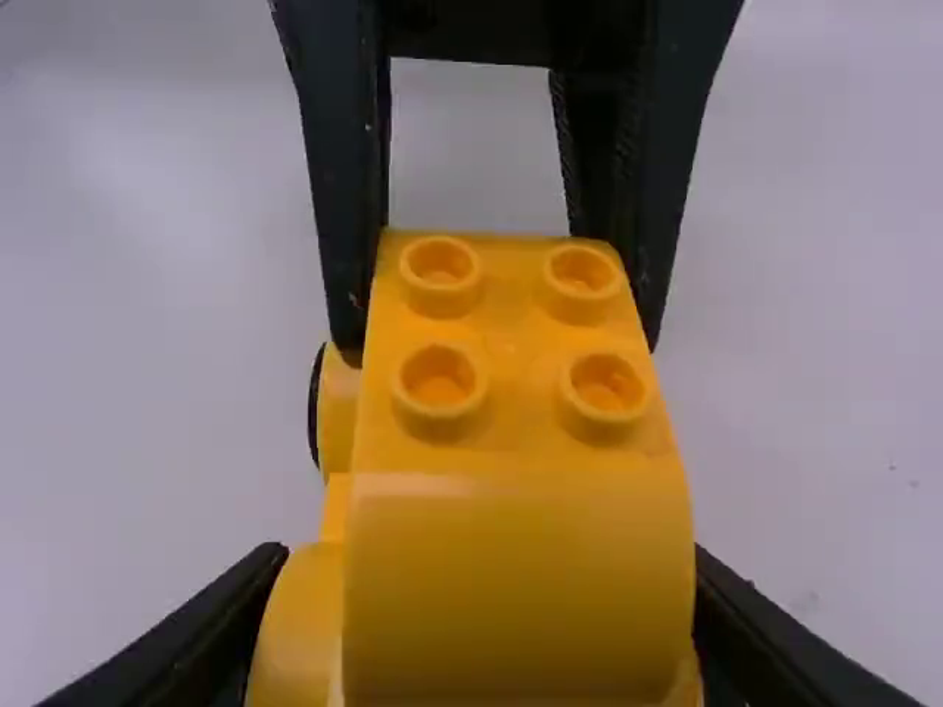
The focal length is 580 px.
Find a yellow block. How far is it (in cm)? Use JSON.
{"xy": [519, 570], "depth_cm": 5.5}
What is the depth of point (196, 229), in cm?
17.6
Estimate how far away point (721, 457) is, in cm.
12.6
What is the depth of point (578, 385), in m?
0.065
